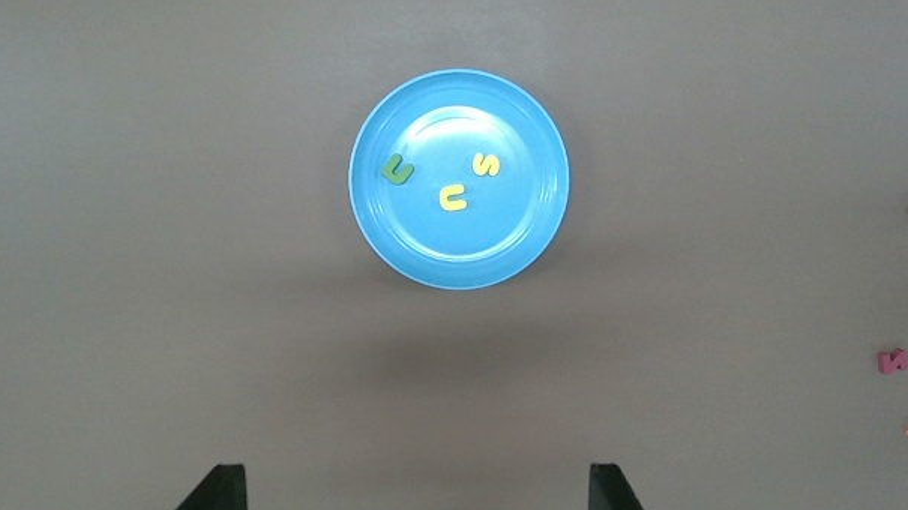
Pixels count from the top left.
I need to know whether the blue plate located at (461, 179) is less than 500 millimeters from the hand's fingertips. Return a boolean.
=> true
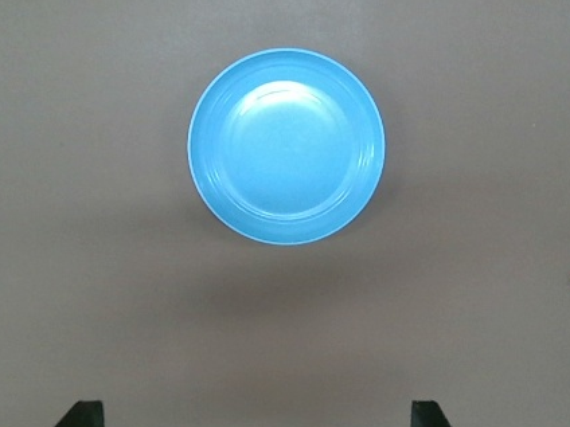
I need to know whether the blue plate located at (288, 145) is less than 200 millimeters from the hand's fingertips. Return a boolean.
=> false
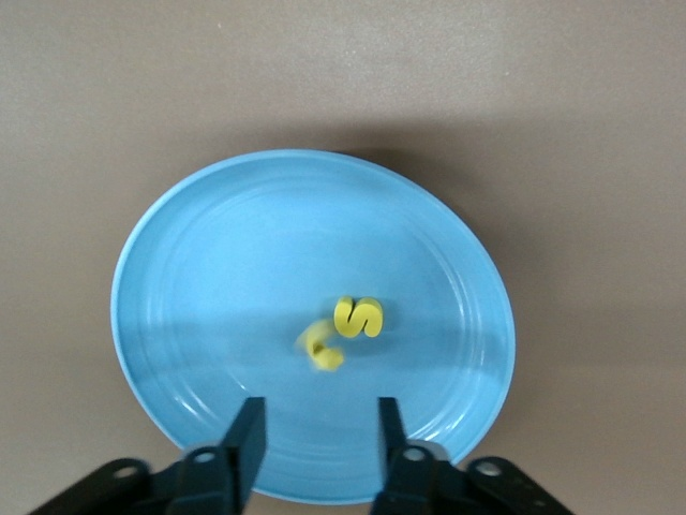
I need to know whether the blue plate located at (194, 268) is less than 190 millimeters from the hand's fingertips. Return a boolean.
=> true
